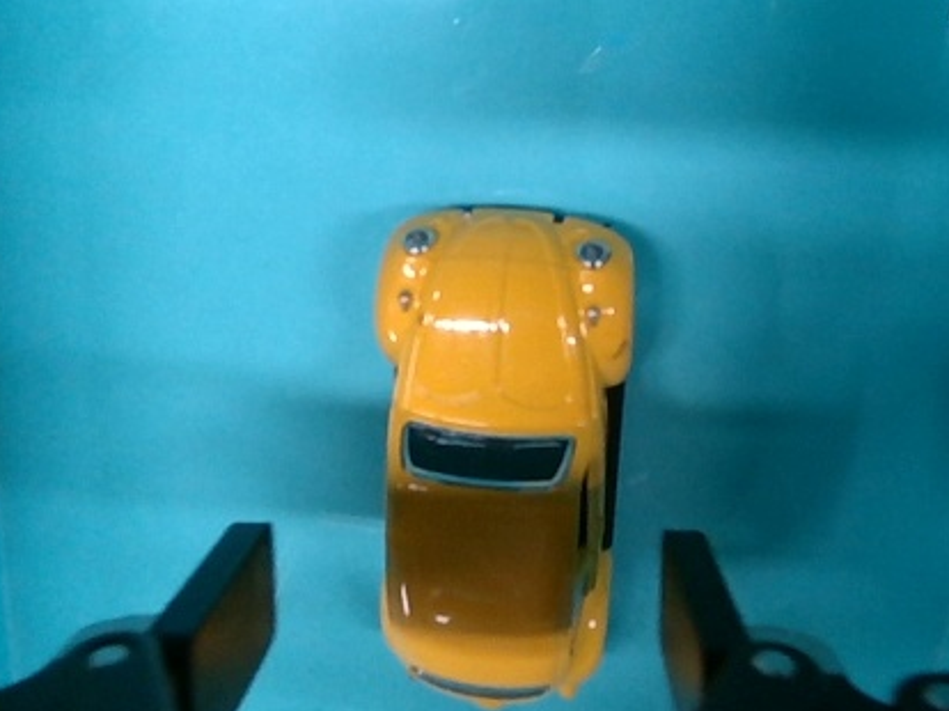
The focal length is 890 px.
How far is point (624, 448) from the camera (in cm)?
19.1
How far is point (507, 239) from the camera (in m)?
0.16
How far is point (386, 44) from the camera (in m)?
0.17
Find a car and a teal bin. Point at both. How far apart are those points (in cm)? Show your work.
Car: at (503, 308), depth ≈ 15.7 cm
Teal bin: at (844, 1), depth ≈ 15.9 cm
Gap in the image plane ≈ 8.3 cm
Depth gap = 15.9 - 15.7 = 0.2 cm
Straight-line distance = √(gap in the image plane² + depth gap²) = √(8.3² + 0.2²) = 8.3 cm
